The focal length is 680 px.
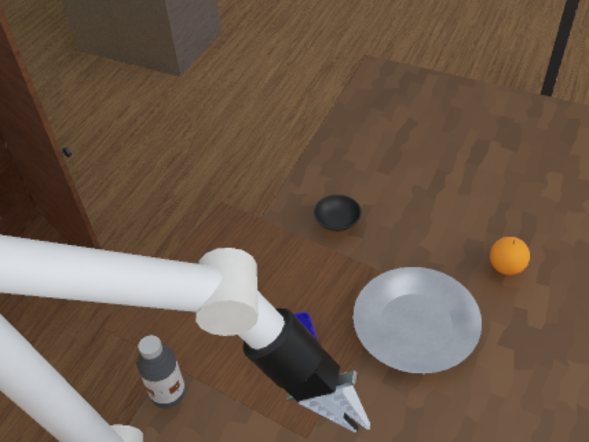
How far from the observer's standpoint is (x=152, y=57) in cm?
278.5

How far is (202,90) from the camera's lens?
273.5 centimetres

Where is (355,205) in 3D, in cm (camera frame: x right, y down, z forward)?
(11.4, -2.8, 125.9)

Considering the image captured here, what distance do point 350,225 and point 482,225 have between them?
24.4 centimetres

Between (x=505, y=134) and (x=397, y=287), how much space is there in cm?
47.7

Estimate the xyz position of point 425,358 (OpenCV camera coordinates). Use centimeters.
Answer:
(20.4, 21.4, 104.2)

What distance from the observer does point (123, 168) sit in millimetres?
2446

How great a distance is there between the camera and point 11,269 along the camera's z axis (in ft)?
1.927

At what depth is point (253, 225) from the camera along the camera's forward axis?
1262 mm

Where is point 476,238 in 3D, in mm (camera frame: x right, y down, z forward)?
(330, 32, 1215)

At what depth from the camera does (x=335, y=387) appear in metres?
0.788

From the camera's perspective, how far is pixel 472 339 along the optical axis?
41.33 inches

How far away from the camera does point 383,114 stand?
146.2 centimetres

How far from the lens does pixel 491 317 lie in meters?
1.099
